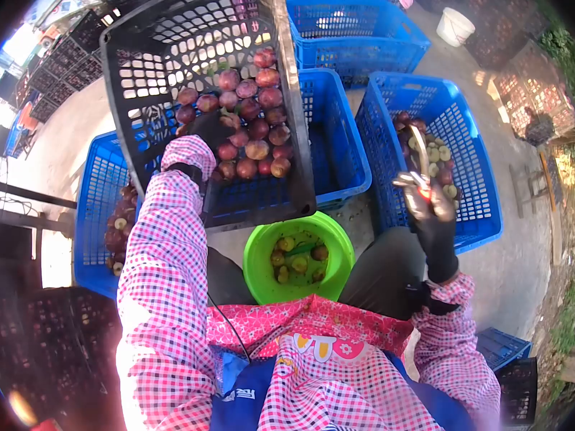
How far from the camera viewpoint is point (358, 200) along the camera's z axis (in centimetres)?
75.8

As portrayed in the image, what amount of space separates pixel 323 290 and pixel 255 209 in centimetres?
39.1

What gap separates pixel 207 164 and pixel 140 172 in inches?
6.37

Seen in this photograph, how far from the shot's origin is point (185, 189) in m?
0.304

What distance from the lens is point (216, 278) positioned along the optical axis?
479 mm

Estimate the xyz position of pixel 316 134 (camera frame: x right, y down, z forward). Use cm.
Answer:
(10.5, -29.9, 77.2)

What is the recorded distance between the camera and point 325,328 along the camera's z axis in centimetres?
38.8

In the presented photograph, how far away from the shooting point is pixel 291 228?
2.413 feet

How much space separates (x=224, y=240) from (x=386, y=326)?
2.032 feet

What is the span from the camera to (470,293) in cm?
22.3

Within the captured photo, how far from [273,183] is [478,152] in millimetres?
661

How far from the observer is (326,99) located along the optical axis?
61.6cm

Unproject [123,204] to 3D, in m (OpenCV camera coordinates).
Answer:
(-0.694, -0.051, 0.741)

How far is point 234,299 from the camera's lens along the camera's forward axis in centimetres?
46.1

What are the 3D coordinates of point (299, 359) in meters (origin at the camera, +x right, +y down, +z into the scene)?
(0.014, 0.183, 0.237)

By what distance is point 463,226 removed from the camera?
612 millimetres

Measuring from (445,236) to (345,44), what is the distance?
684 mm

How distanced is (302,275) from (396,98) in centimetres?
70.2

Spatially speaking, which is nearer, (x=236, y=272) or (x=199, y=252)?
(x=199, y=252)
